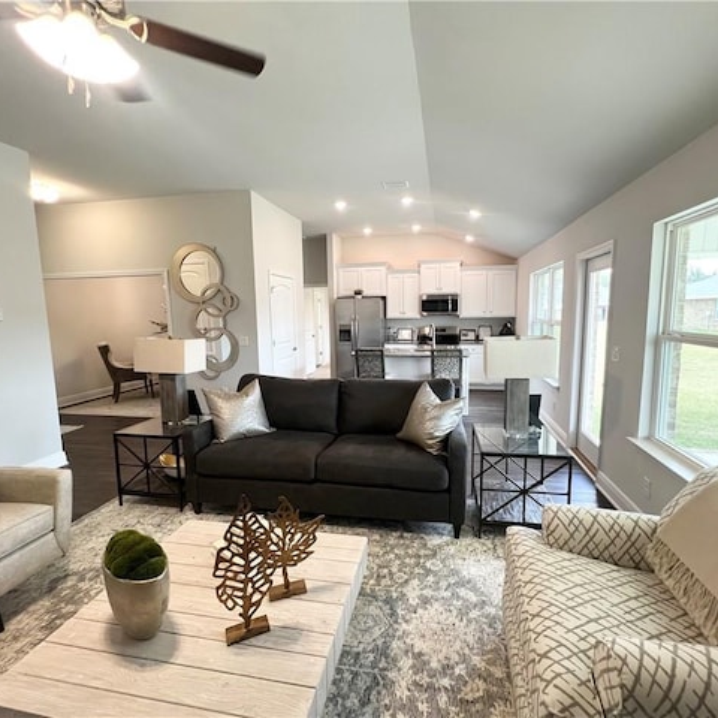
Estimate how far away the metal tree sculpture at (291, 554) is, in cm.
140.0
